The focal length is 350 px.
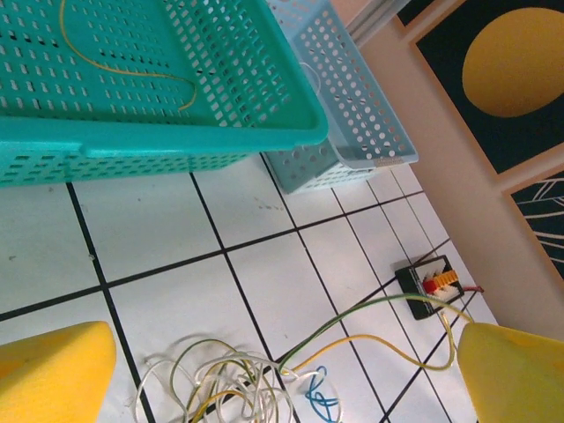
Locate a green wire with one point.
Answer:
[363,305]

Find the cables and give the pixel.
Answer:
[221,388]

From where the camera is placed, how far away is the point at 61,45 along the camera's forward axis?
0.277m

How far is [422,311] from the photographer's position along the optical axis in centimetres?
43.7

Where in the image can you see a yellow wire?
(132, 71)

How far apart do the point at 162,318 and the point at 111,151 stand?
13.2 cm

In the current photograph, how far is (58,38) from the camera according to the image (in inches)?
10.93

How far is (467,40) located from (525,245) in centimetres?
39.1

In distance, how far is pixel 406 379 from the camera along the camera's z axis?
377mm

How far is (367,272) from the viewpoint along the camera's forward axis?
16.48 inches

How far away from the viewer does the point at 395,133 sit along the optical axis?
486mm

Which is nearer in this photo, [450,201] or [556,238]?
[556,238]

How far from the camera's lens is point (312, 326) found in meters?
0.323

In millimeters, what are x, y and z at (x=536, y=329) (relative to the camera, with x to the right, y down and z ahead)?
(468, 212, 631)

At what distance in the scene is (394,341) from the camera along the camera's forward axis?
0.394 m

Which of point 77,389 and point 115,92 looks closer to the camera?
point 77,389

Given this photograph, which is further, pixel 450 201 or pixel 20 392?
pixel 450 201

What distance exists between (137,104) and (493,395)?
311 millimetres

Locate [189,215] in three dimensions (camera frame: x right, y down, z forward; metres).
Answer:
(-0.076, 0.002, 0.288)

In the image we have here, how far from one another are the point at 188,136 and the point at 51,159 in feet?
0.234
